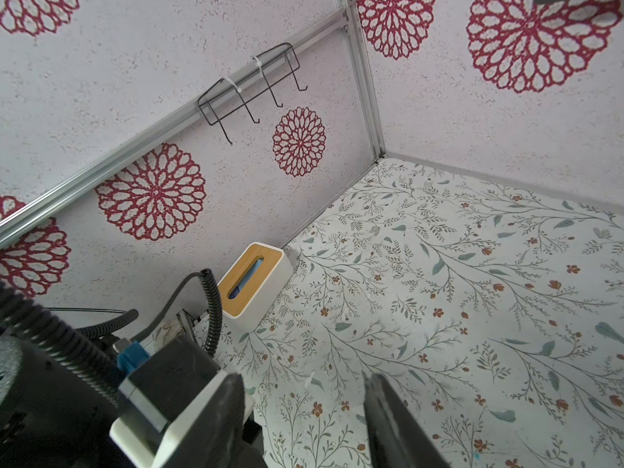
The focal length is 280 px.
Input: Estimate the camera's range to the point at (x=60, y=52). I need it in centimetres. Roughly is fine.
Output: About 43 cm.
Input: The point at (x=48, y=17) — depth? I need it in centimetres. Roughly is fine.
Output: About 41 cm.
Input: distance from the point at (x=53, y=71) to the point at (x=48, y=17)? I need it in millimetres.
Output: About 69 mm.
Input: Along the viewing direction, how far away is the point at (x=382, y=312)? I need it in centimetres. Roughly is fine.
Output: About 51 cm.
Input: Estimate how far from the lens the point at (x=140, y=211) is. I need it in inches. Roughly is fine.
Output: About 23 in.
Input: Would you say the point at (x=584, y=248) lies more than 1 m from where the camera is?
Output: No.
